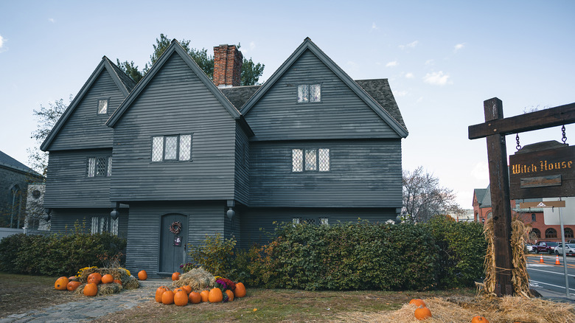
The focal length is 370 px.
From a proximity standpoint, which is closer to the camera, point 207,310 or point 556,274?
point 207,310

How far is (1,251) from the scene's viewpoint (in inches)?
684

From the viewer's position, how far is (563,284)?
16.6 metres

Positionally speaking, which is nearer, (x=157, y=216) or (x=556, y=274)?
(x=157, y=216)

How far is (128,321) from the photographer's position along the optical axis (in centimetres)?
856

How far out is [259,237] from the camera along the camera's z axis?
1823 cm

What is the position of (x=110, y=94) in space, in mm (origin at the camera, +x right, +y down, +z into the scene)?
(-9798, -3743, 20578)

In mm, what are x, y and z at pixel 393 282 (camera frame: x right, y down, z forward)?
(3644, 4152, 12773)

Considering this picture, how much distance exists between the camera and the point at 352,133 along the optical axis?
702 inches

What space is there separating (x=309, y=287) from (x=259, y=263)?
2.03 meters

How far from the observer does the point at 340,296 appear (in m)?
11.8

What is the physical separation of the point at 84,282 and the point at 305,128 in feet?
36.5

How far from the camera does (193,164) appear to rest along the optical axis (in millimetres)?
15766

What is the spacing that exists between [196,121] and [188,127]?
46 cm

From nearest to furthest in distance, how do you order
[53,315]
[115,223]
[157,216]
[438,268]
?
[53,315] < [438,268] < [157,216] < [115,223]

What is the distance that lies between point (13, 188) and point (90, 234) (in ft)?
116

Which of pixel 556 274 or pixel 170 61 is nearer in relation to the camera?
pixel 170 61

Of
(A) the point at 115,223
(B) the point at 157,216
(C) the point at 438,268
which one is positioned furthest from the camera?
(A) the point at 115,223

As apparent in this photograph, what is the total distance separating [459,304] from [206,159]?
10930 millimetres

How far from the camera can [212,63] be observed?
122 feet

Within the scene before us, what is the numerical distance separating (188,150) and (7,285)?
7998 millimetres

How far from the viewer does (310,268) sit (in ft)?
42.7

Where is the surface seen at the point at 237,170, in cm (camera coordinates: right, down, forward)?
(-214, 40, 1595)
